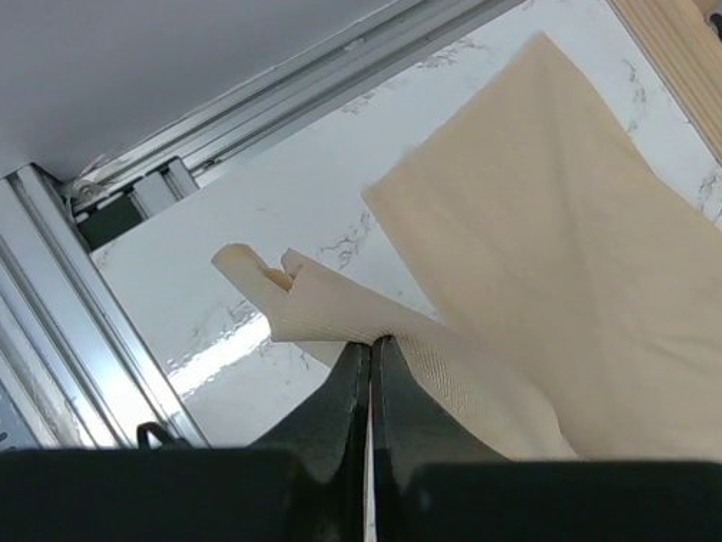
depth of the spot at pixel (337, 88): 452 millimeters.
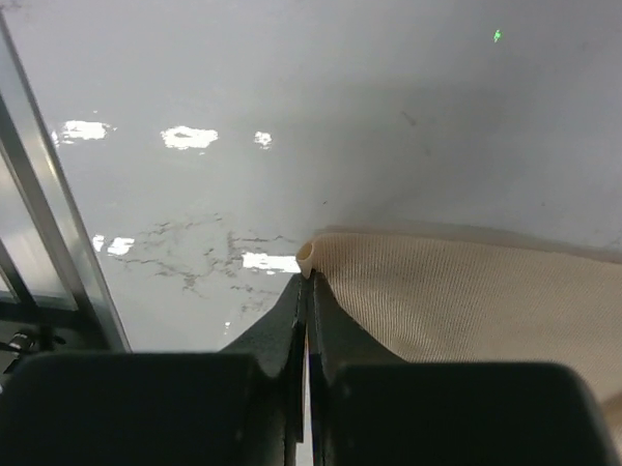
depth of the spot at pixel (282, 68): 113 millimeters.
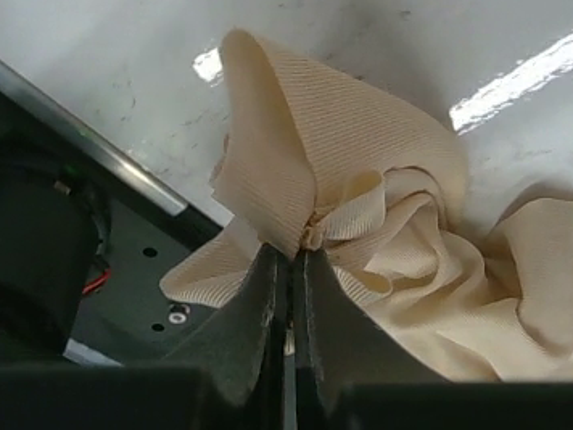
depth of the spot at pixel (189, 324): 313 millimeters.
